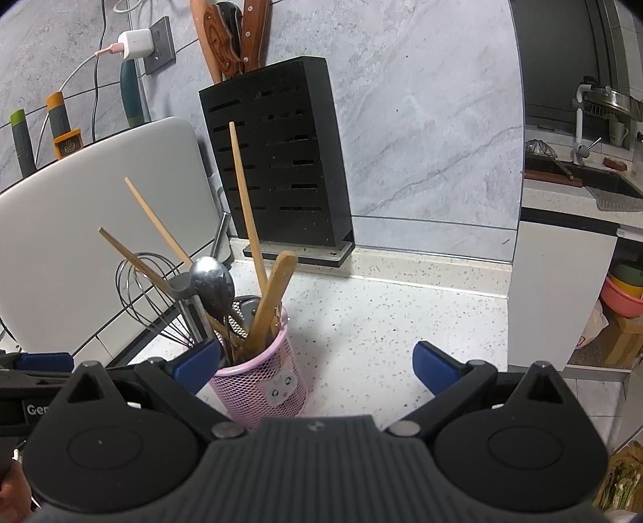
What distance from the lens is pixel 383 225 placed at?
0.39m

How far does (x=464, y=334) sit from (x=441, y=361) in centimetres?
23.3

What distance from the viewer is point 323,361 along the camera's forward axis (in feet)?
1.04

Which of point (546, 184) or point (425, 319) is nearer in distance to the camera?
point (425, 319)

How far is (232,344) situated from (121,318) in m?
0.23

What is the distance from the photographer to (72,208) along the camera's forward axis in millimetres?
262

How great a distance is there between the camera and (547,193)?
2.043 ft

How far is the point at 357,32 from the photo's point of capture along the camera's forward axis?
0.26 m

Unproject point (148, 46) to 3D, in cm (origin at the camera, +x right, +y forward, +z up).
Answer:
(-29.3, 34.0, 38.6)

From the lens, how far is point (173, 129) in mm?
371

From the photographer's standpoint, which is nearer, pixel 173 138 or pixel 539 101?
pixel 173 138

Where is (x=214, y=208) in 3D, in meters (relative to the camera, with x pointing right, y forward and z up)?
(-0.177, 0.480, 0.109)

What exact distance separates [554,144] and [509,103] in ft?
2.92

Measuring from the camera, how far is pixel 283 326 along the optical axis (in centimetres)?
22.8

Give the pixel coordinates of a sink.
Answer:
(595, 181)

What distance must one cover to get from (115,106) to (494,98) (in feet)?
1.91

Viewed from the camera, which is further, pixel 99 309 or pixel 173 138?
pixel 173 138

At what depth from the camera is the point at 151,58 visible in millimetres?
367
